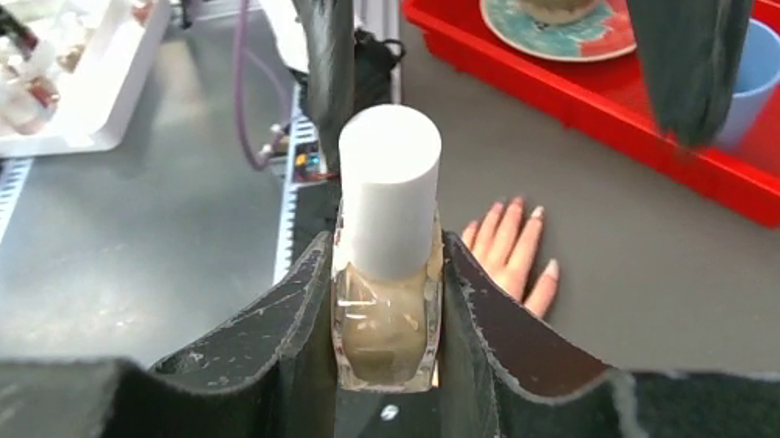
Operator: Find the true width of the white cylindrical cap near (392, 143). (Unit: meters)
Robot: Roughly 0.015 m.
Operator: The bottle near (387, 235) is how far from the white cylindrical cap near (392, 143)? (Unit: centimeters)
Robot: About 1.7 cm, straight-line.
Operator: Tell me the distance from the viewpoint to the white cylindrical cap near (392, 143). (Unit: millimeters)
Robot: Estimated at 92 mm.
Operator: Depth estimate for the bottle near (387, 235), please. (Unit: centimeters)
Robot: 10.0 cm or so.
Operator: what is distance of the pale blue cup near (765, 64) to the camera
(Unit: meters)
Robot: Its depth is about 0.476 m.
